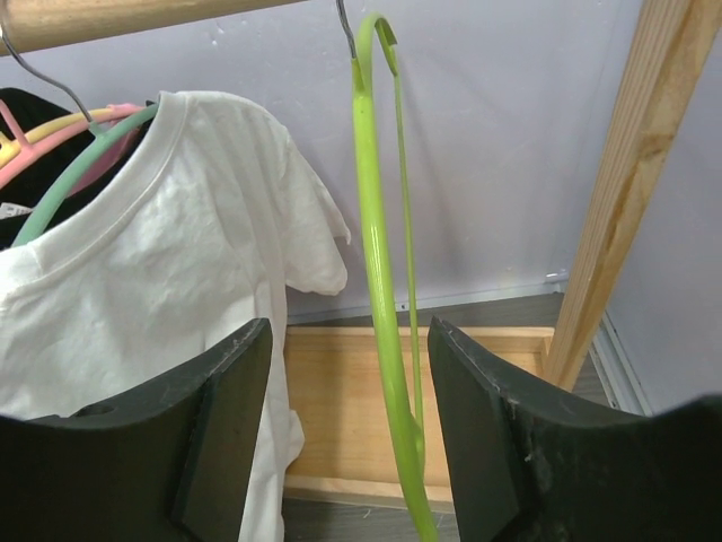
[request] A vertical line starts at the photo's centre and slides sideways. To reach a side edge without ever crossing the white t-shirt @ (x=217, y=217), which way should it slide, left or right?
[reply] right
[request] Suppose the picture is rotated 270 degrees clockwise. Is the wooden rod @ (x=675, y=28) then in the bottom or top half?
[reply] top
